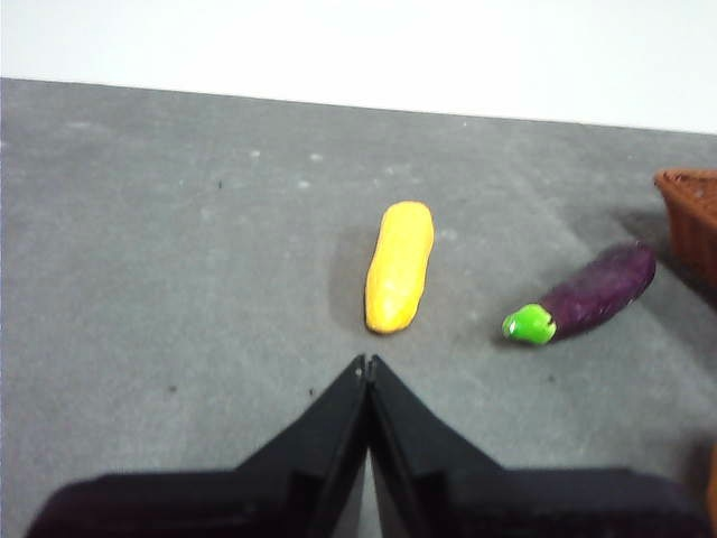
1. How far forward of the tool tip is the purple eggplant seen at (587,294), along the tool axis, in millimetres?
about 196mm
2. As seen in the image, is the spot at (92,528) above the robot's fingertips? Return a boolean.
false
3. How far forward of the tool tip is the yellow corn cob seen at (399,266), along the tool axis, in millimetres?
about 195mm
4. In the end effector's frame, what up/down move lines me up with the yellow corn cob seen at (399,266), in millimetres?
down 42mm
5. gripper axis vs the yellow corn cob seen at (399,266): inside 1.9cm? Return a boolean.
false
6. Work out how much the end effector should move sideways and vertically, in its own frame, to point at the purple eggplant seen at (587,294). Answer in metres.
right 0.146m / down 0.062m
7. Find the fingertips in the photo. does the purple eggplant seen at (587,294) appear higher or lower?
higher
